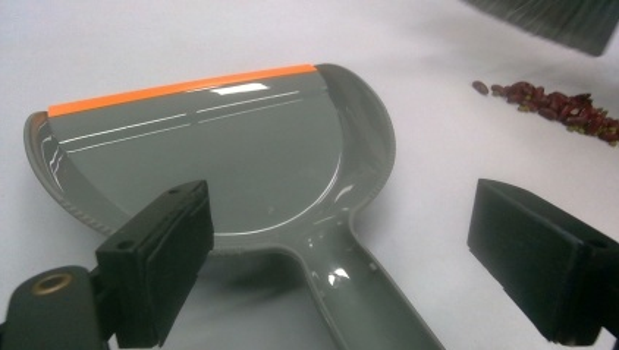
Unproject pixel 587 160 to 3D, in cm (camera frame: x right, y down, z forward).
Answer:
(21.3, -1.1, 24.2)

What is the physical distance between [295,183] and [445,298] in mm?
95

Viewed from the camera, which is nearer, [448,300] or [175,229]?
[175,229]

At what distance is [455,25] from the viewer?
36.5 cm

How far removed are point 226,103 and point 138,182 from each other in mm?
76

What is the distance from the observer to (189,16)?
27.8 cm

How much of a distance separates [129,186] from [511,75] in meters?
0.34

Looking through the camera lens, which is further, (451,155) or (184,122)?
(451,155)

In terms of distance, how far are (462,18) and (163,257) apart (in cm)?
43.4

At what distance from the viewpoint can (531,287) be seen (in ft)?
0.23

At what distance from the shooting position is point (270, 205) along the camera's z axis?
16.8 cm

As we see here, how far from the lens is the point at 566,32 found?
0.871ft

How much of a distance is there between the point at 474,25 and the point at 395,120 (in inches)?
9.31

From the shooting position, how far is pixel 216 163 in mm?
179

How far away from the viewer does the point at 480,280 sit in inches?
6.37

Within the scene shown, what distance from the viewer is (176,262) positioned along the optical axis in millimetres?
70

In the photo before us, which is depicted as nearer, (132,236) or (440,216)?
(132,236)

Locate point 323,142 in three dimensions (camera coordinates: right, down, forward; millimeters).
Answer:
(9, -20, 203)

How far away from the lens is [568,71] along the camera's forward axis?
0.34m

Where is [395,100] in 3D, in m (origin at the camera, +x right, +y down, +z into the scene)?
(0.067, -0.059, 0.251)

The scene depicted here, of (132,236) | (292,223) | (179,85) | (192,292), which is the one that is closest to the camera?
(132,236)

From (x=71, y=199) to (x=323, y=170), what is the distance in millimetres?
125

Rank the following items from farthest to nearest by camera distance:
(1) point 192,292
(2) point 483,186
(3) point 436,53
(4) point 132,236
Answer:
(3) point 436,53 > (1) point 192,292 > (2) point 483,186 > (4) point 132,236
